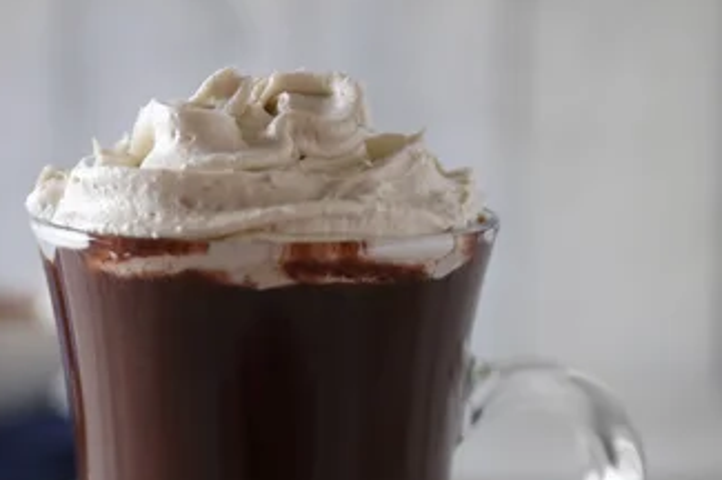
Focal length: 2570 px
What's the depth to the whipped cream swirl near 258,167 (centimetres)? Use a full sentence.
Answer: In this image, the depth of the whipped cream swirl near 258,167 is roughly 41.0 centimetres.
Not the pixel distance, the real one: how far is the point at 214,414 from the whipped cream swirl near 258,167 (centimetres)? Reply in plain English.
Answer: Straight-line distance, the point at 214,414 to the whipped cream swirl near 258,167: 4.1 centimetres.
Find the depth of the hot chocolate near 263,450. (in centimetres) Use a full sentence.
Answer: The range from the camera to the hot chocolate near 263,450 is 42.1 centimetres.
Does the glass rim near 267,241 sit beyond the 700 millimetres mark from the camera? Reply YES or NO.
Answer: NO.
